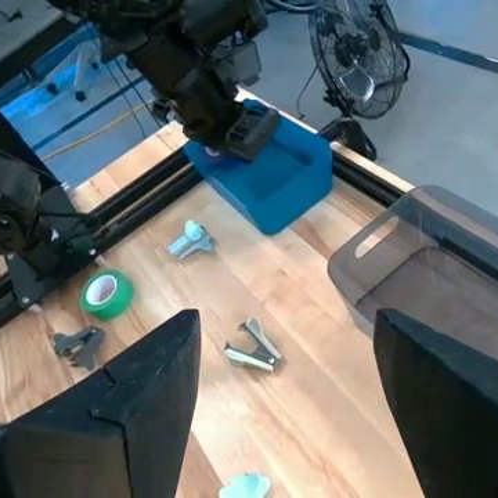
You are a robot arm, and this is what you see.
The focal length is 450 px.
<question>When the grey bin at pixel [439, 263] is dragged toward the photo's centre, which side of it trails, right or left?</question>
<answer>right</answer>
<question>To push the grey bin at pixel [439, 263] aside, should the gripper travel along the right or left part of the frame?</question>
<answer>right</answer>
